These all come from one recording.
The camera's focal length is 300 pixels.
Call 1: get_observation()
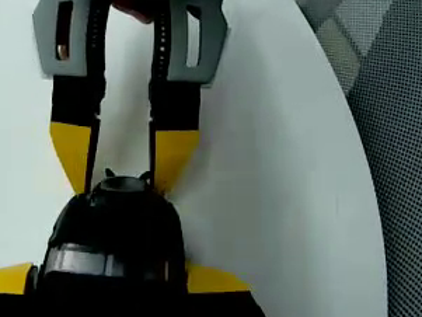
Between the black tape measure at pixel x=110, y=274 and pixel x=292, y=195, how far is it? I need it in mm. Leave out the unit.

158

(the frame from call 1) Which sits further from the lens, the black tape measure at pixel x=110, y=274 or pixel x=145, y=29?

pixel x=145, y=29

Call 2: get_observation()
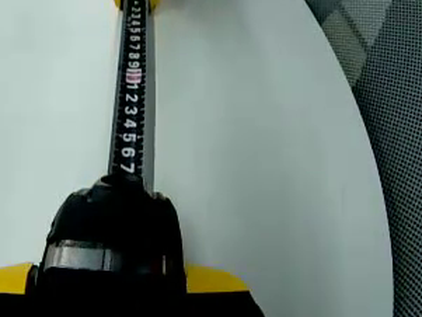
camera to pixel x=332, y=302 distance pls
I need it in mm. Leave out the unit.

178

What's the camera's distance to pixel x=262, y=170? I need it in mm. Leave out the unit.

205

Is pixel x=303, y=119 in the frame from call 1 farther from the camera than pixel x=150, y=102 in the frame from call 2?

Yes

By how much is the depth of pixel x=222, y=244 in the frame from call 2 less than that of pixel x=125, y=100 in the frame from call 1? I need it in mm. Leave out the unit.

34

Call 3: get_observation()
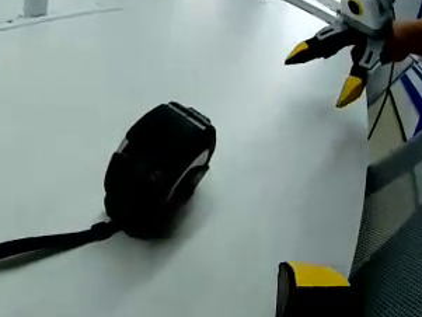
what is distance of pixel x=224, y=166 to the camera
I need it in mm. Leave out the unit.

311

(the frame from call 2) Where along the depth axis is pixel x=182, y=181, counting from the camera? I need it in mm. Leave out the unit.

188

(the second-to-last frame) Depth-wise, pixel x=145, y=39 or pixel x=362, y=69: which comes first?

pixel x=145, y=39

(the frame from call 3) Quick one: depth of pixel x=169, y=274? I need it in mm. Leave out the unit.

200

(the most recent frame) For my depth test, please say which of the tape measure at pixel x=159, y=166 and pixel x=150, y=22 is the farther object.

pixel x=150, y=22

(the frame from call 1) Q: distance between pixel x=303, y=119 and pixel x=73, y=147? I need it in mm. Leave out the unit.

183

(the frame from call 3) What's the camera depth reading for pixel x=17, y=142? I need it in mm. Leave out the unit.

225

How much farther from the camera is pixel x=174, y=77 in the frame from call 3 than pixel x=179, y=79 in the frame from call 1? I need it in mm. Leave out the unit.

282

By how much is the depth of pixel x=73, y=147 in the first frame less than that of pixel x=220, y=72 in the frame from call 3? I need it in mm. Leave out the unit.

348

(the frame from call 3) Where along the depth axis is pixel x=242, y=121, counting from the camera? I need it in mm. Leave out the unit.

388

